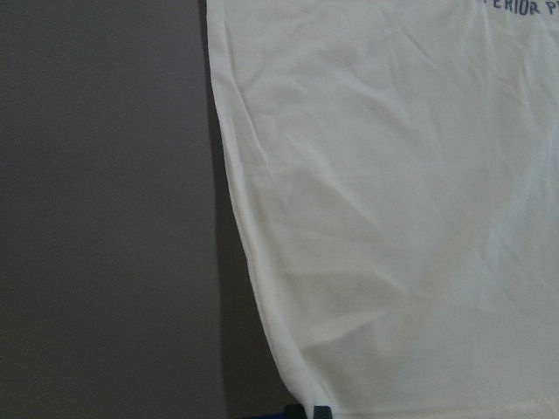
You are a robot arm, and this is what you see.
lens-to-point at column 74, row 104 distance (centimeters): 19
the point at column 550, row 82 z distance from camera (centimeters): 23
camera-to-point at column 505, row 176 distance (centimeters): 22
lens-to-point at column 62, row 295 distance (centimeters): 17
